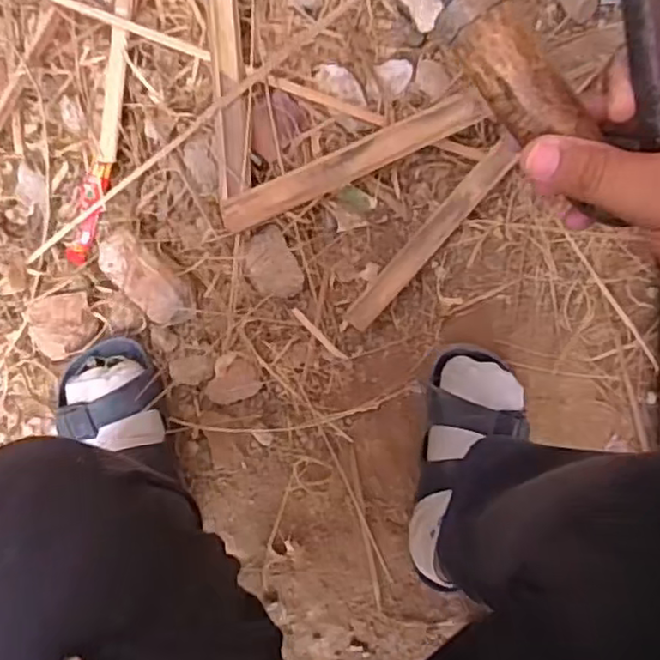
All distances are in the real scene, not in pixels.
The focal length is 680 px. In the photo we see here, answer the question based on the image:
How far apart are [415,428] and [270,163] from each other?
0.332 meters

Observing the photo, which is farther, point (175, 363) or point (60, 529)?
point (175, 363)

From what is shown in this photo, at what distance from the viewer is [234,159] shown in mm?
662

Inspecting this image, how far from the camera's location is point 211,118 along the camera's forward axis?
660 millimetres

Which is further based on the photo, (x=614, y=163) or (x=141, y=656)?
(x=141, y=656)

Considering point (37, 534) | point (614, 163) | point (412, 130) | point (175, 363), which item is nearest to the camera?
point (614, 163)

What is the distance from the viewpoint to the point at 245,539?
77.6 centimetres

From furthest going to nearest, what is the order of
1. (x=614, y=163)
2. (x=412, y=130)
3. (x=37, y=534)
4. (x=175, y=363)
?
1. (x=175, y=363)
2. (x=412, y=130)
3. (x=37, y=534)
4. (x=614, y=163)

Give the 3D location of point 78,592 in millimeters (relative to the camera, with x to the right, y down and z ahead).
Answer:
(-113, 118, 302)

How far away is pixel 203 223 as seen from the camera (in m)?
0.693

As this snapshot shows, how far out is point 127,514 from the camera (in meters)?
0.332

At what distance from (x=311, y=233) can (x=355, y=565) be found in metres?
0.385

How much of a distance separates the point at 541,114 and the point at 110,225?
51.9 cm

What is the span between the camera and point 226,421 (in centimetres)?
74.4

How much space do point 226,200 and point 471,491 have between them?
1.177 ft

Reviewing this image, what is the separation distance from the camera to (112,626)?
1.013ft

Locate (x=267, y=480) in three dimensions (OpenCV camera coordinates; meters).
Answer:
(-0.071, 0.170, 0.764)

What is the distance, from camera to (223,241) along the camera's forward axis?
2.258ft

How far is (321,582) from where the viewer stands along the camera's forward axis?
0.785 metres

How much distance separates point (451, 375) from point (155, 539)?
1.421 ft

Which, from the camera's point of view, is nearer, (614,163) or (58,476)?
(614,163)

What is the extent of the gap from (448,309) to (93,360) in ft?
1.256

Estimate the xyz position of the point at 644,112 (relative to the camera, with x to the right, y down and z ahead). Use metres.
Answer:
(0.129, -0.089, 0.279)
